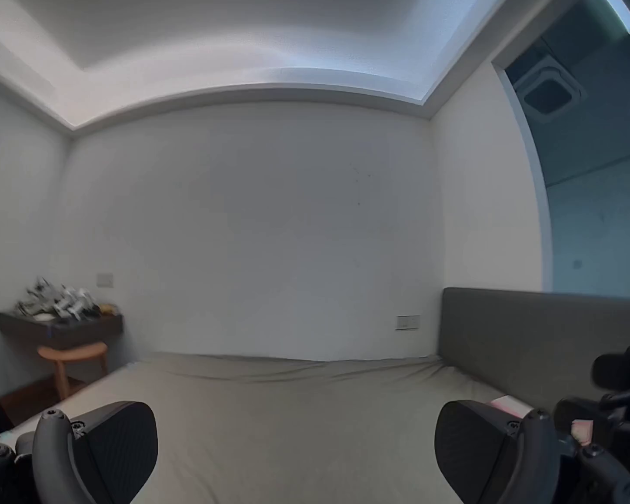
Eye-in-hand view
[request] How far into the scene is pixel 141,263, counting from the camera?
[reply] 55 in
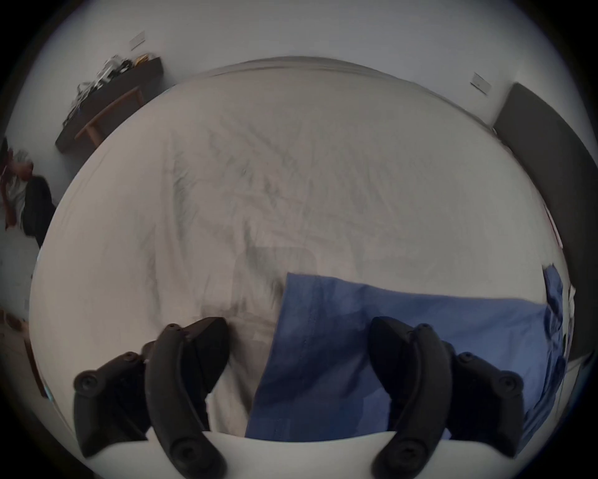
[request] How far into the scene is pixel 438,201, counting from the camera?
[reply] 6 in
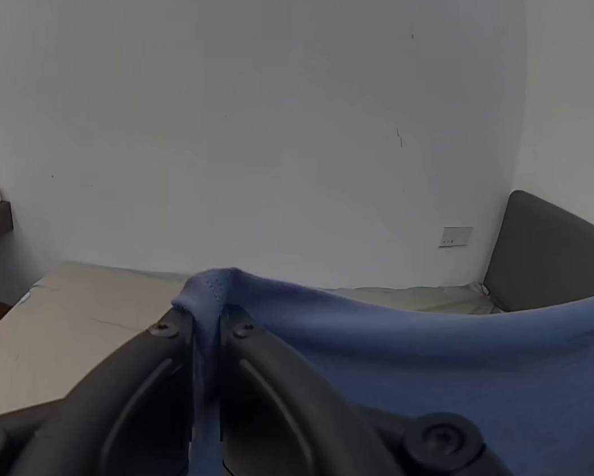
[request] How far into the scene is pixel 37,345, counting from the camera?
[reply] 29 in
